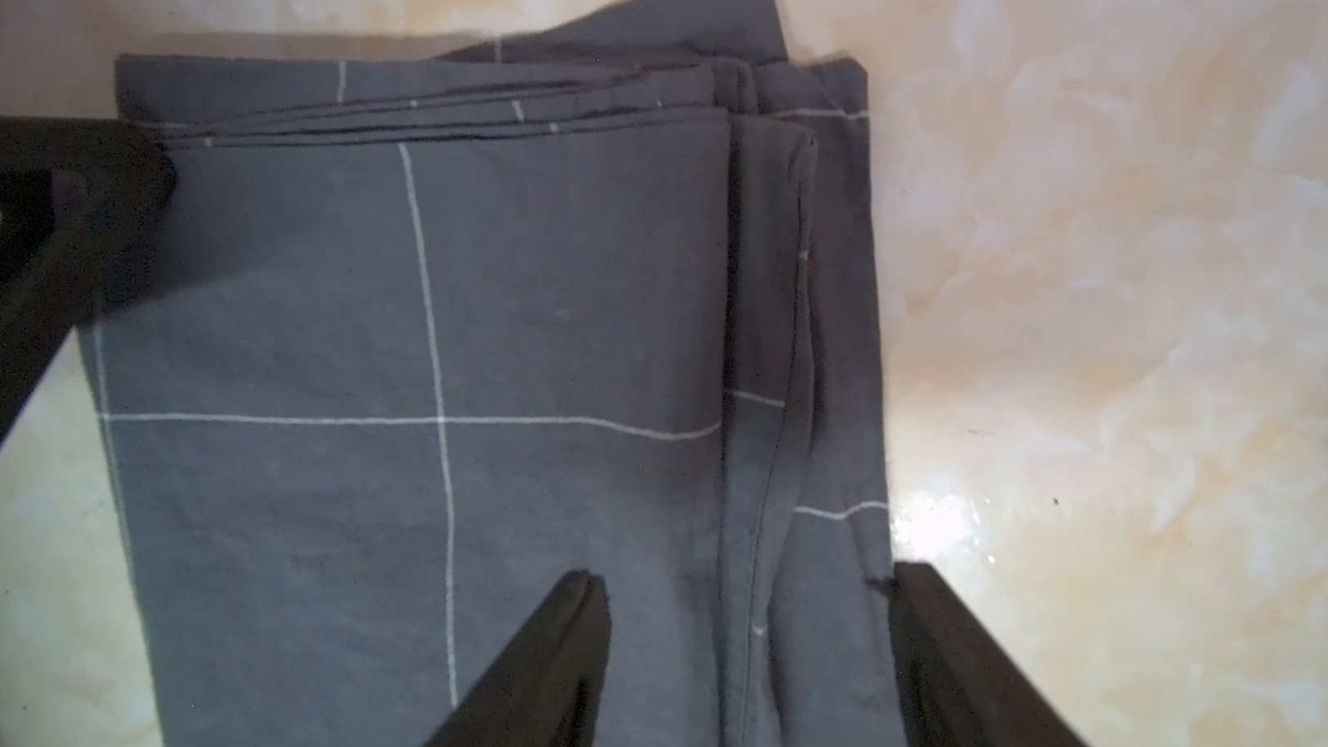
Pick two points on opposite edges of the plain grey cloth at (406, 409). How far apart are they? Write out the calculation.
Actual size ≈ 19.7 cm
Endpoints: (104, 430), (880, 377)
Apparent size = √((880 - 104)² + (430 - 377)²) = 778 px
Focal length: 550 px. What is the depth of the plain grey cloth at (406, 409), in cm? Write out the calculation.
Distance from the camera = focal length × actual size / apparent size = 550 × 19.7 / 778 = 13.9 cm
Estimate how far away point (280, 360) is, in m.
0.134
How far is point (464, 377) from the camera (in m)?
0.135
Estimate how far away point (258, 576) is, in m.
0.140
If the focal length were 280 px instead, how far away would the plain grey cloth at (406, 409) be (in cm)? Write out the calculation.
Distance from the camera = focal length × actual size / apparent size = 280 × 19.7 / 778 = 7.1 cm
